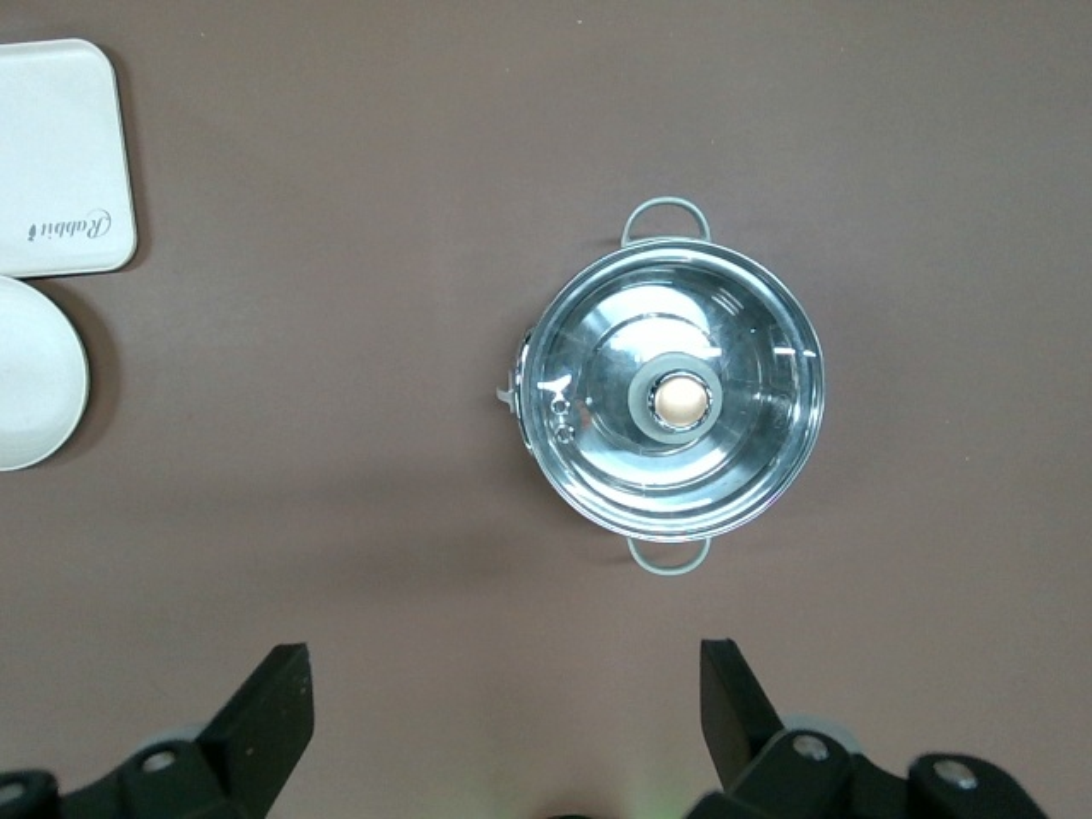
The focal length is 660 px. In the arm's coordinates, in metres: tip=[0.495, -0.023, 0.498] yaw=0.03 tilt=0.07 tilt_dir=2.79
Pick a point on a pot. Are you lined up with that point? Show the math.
Pot: at (666, 393)
Spot straight below the gripper: (562, 440)
Offset right in the picture ≈ 0.077 m
Offset up in the picture ≈ 0.044 m
Picture right, in the arm's axes = (cos(yaw), sin(yaw)) = (cos(0.03), sin(0.03)) = (1.000, 0.030)
Picture up, in the arm's axes = (-sin(yaw), cos(yaw)) = (-0.030, 1.000)
Move = offset right · picture right + offset up · picture up = 0.077 · (1.000, 0.030) + 0.044 · (-0.030, 1.000) = (0.076, 0.046) m
New position = tip + move = (0.495, -0.023) + (0.076, 0.046) = (0.571, 0.023) m
Length of the move = √(0.076² + 0.046²) = 0.089 m
Lined up (within 0.02 m)? 0.089 ≥ 0.02, so no
